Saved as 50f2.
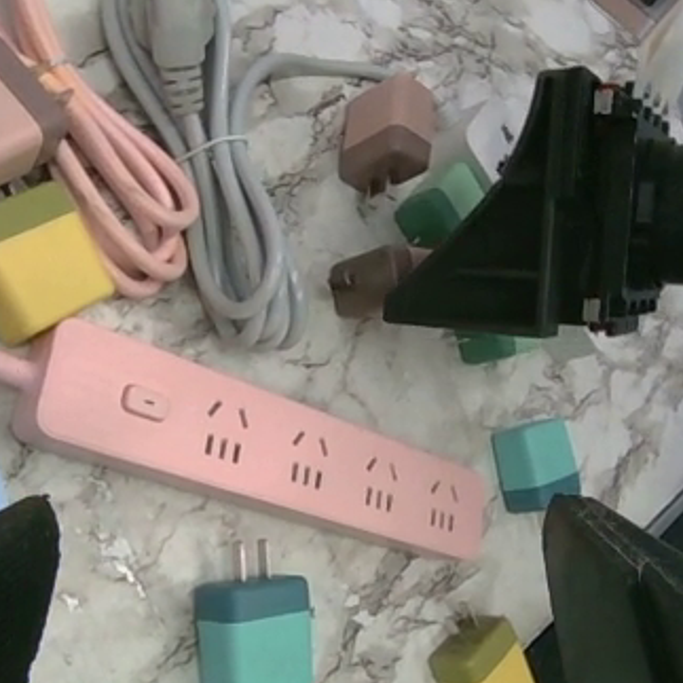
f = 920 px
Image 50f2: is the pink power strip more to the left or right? left
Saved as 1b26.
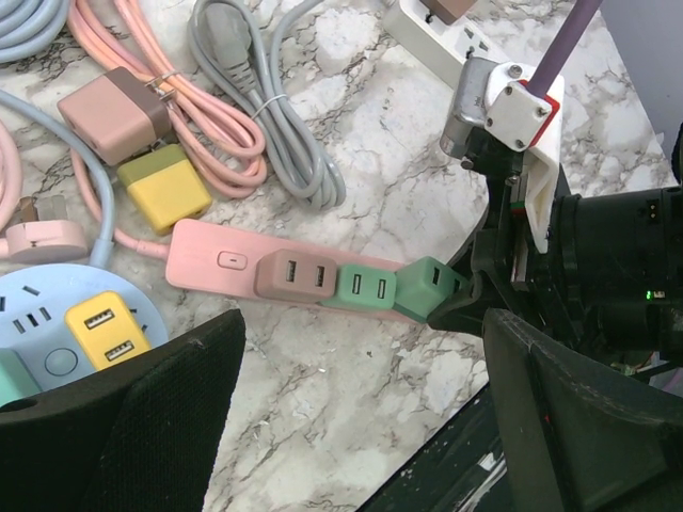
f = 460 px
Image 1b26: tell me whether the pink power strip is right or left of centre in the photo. left
